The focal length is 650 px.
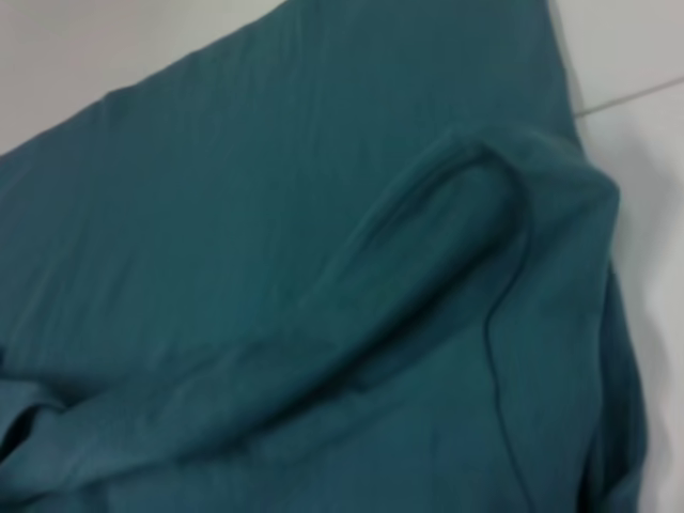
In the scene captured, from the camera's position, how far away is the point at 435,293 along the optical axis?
0.928ft

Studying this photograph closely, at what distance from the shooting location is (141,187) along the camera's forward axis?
1.504ft

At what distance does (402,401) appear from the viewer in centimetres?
26.7

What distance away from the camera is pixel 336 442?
10.80 inches

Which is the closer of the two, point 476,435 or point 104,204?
point 476,435

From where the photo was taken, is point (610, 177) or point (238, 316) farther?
point (238, 316)

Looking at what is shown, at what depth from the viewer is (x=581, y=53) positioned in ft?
1.053

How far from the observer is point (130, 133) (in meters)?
0.505

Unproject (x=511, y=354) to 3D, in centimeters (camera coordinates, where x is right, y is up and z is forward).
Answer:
(6.3, -3.7, 25.2)

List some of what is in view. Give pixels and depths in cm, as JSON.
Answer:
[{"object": "shirt", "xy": [268, 214], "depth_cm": 37.6}]

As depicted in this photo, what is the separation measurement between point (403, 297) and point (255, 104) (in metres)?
0.216

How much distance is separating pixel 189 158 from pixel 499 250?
0.251 metres

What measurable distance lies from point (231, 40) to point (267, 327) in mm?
270

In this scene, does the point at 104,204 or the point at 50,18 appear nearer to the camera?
the point at 104,204

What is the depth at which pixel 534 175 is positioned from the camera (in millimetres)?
275

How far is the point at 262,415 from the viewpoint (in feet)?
0.971

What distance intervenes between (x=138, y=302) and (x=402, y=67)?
0.212 m

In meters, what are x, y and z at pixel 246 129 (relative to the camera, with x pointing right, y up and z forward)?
(-0.067, 0.086, 0.431)
